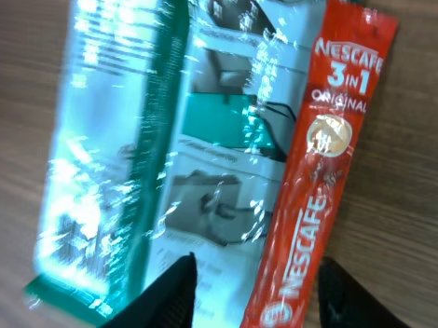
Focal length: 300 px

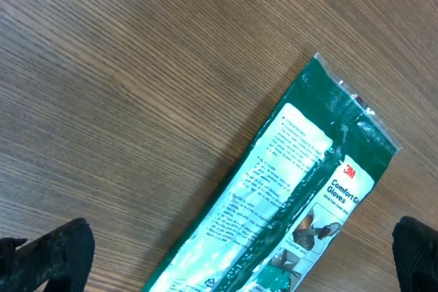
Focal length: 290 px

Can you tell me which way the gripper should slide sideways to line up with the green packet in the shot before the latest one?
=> Left.
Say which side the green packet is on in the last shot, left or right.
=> Right.
